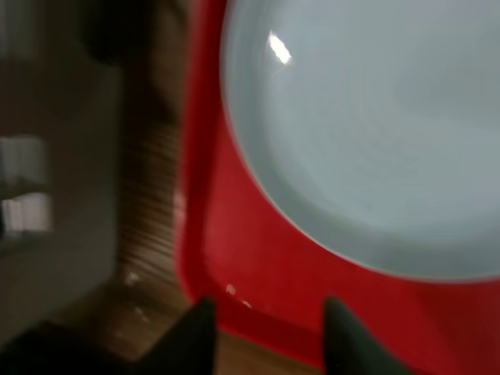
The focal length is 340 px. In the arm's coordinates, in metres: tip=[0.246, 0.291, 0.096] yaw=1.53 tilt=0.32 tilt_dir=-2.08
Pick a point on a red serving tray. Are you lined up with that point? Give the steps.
Red serving tray: at (493, 327)
Spot straight below the gripper: (321, 201)
Offset right in the picture ≈ 0.097 m
Offset up in the picture ≈ -0.063 m
Picture right, in the arm's axes = (cos(yaw), sin(yaw)) = (cos(1.53), sin(1.53)) = (0.041, 0.999)
Picture up, in the arm's axes = (-sin(yaw), cos(yaw)) = (-0.999, 0.041)
Move = offset right · picture right + offset up · picture up = 0.097 · (0.041, 0.999) + (-0.063) · (-0.999, 0.041) = (0.067, 0.094) m
New position = tip + move = (0.246, 0.291) + (0.067, 0.094) = (0.313, 0.385) m
Distance to move = √(0.067² + 0.094²) = 0.115 m
Lined up (within 0.02 m)? 0.115 ≥ 0.02, so no
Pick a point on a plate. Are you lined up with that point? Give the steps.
Plate: at (416, 108)
Spot straight below the gripper: (321, 201)
Offset right in the picture ≈ 0.043 m
Offset up in the picture ≈ 0.051 m
Picture right, in the arm's axes = (cos(yaw), sin(yaw)) = (cos(1.53), sin(1.53)) = (0.041, 0.999)
Picture up, in the arm's axes = (-sin(yaw), cos(yaw)) = (-0.999, 0.041)
Move = offset right · picture right + offset up · picture up = 0.043 · (0.041, 0.999) + 0.051 · (-0.999, 0.041) = (-0.049, 0.045) m
New position = tip + move = (0.246, 0.291) + (-0.049, 0.045) = (0.197, 0.336) m
Distance to move = √((-0.049)² + 0.045²) = 0.067 m
Lined up (within 0.02 m)? 0.067 ≥ 0.02, so no
